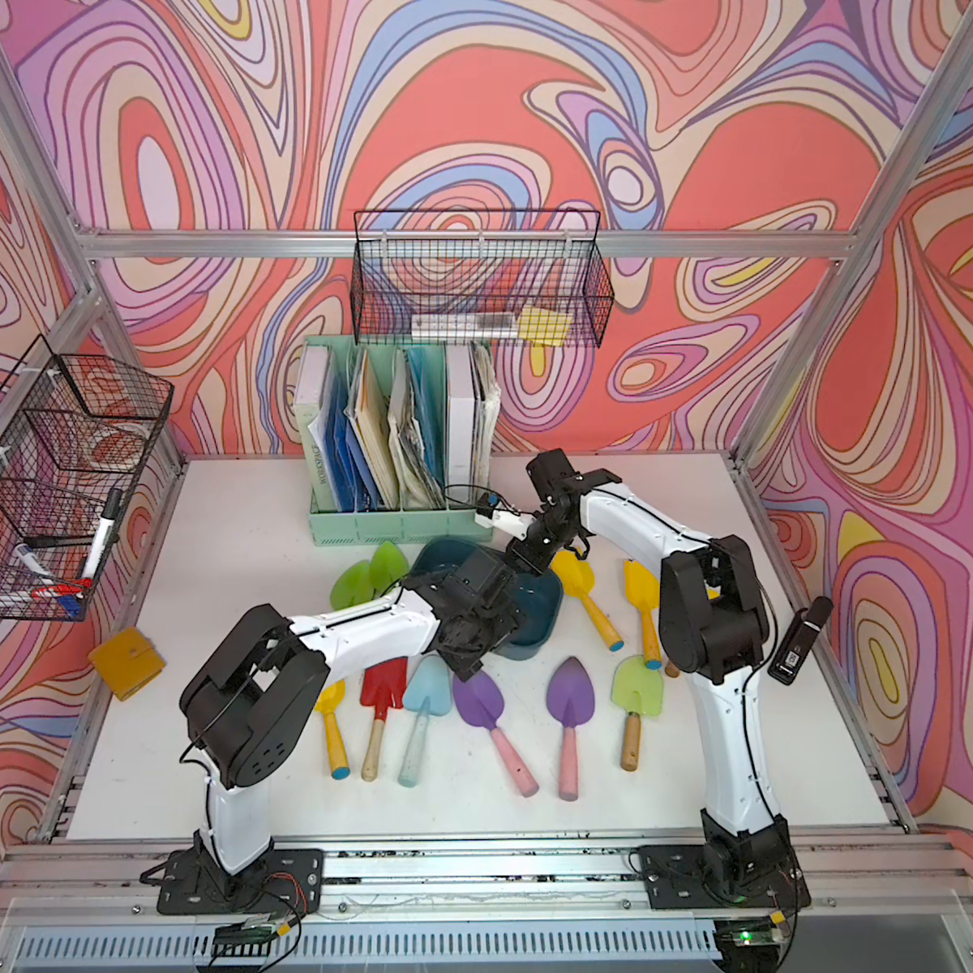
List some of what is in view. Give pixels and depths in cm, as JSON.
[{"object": "yellow sticky note block", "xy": [129, 661], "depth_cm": 94.0}]
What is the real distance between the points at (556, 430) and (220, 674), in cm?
89.8
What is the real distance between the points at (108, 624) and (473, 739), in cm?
65.4
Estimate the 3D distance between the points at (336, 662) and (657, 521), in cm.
39.2
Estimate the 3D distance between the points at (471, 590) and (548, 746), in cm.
30.8
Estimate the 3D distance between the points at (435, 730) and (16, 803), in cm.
57.3
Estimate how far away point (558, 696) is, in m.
0.905
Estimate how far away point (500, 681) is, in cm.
92.5
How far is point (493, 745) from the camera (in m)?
0.858
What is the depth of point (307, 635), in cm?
52.0
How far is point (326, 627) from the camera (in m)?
0.532
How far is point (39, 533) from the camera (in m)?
0.763
